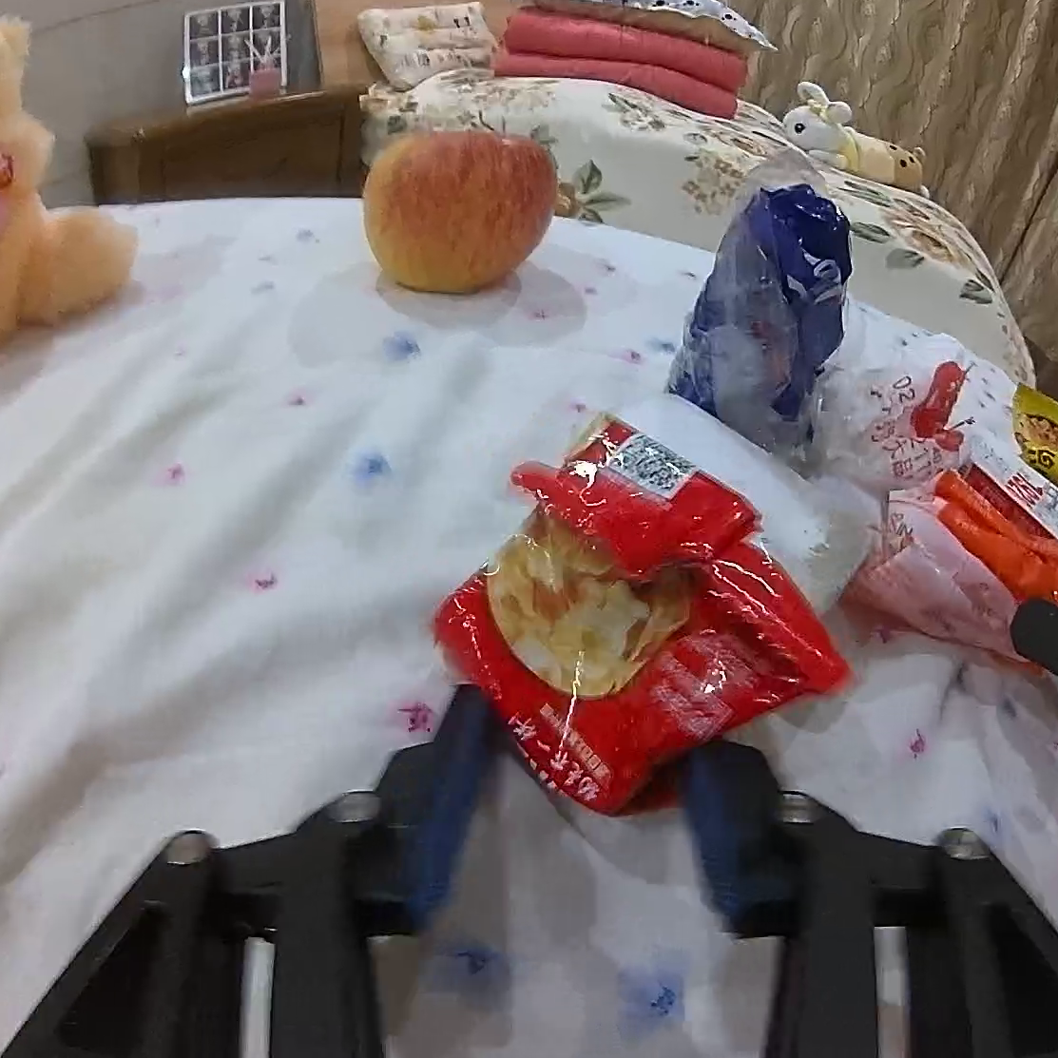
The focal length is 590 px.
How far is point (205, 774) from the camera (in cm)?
10.0
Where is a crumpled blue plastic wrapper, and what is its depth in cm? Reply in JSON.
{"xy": [767, 305], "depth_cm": 13.1}
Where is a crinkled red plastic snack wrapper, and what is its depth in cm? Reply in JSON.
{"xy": [639, 647], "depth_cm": 9.5}
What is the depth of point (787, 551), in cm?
12.6
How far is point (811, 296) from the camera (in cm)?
12.5
